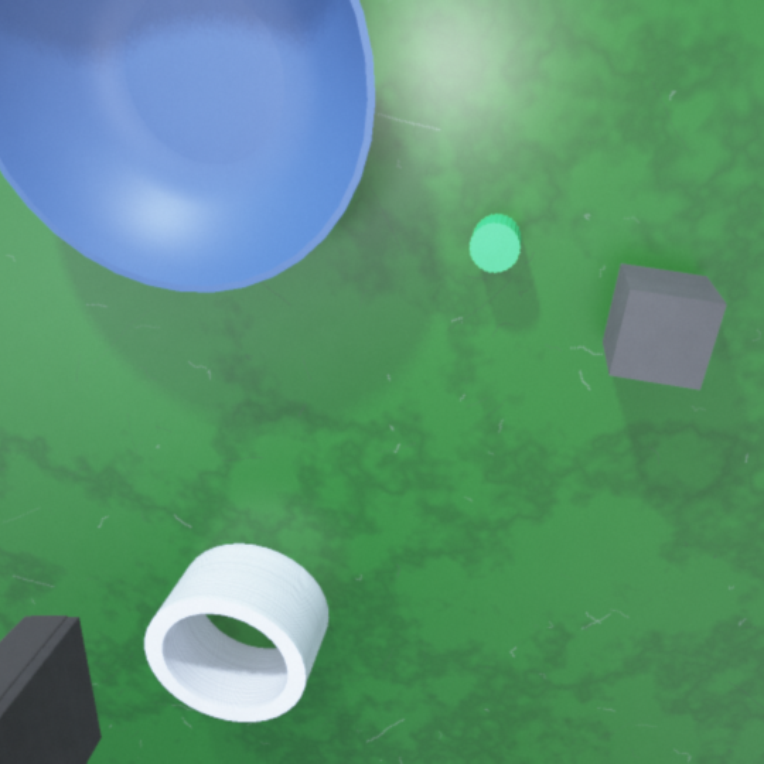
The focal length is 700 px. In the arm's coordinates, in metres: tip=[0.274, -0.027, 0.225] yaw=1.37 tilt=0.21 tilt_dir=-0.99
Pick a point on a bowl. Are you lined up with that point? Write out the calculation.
Bowl: pixel (174, 126)
Spot straight below the gripper: (515, 218)
Gap right in the picture ≈ -0.157 m
Gap up in the picture ≈ 0.039 m
Picture right, in the arm's axes = (cos(yaw), sin(yaw)) = (cos(1.37), sin(1.37)) = (0.199, 0.980)
Picture up, in the arm's axes = (-sin(yaw), cos(yaw)) = (-0.980, 0.199)
Move = gap right · picture right + gap up · picture up = -0.157 · (0.199, 0.980) + 0.039 · (-0.980, 0.199) = (-0.069, -0.146) m
Goal = tip + move = (0.274, -0.027) + (-0.069, -0.146) = (0.205, -0.173) m
Length of the move = √((-0.069)² + (-0.146)²) = 0.161 m
Lined up (within 0.02 m)? 0.161 ≥ 0.02, so no
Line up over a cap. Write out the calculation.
Cap: pixel (495, 244)
Spot straight below the gripper: (515, 218)
Gap right in the picture ≈ -0.008 m
Gap up in the picture ≈ -0.008 m
Picture right, in the arm's axes = (cos(yaw), sin(yaw)) = (cos(1.37), sin(1.37)) = (0.199, 0.980)
Picture up, in the arm's axes = (-sin(yaw), cos(yaw)) = (-0.980, 0.199)
Move = gap right · picture right + gap up · picture up = -0.008 · (0.199, 0.980) + (-0.008) · (-0.980, 0.199) = (0.006, -0.009) m
Goal = tip + move = (0.274, -0.027) + (0.006, -0.009) = (0.280, -0.036) m
Length of the move = √(0.006² + (-0.009)²) = 0.011 m
Lined up before the move (within 0.02 m)? 0.011 < 0.02, so yes
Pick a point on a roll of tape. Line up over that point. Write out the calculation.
Roll of tape: pixel (225, 661)
Spot straight below the gripper: (515, 218)
Gap right in the picture ≈ -0.174 m
Gap up in the picture ≈ -0.284 m
Picture right, in the arm's axes = (cos(yaw), sin(yaw)) = (cos(1.37), sin(1.37)) = (0.199, 0.980)
Picture up, in the arm's axes = (-sin(yaw), cos(yaw)) = (-0.980, 0.199)
Move = gap right · picture right + gap up · picture up = -0.174 · (0.199, 0.980) + (-0.284) · (-0.980, 0.199) = (0.244, -0.227) m
Goal = tip + move = (0.274, -0.027) + (0.244, -0.227) = (0.518, -0.254) m
Length of the move = √(0.244² + (-0.227)²) = 0.333 m
Lined up before the move (within 0.02 m)? 0.333 ≥ 0.02, so no
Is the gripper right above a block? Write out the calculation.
Block: pixel (662, 326)
Spot straight below the gripper: (515, 218)
Gap right in the picture ≈ 0.065 m
Gap up in the picture ≈ -0.035 m
Picture right, in the arm's axes = (cos(yaw), sin(yaw)) = (cos(1.37), sin(1.37)) = (0.199, 0.980)
Picture up, in the arm's axes = (-sin(yaw), cos(yaw)) = (-0.980, 0.199)
Move = gap right · picture right + gap up · picture up = 0.065 · (0.199, 0.980) + (-0.035) · (-0.980, 0.199) = (0.047, 0.057) m
Goal = tip + move = (0.274, -0.027) + (0.047, 0.057) = (0.321, 0.030) m
Length of the move = √(0.047² + 0.057²) = 0.074 m
Lined up (within 0.02 m)? 0.074 ≥ 0.02, so no
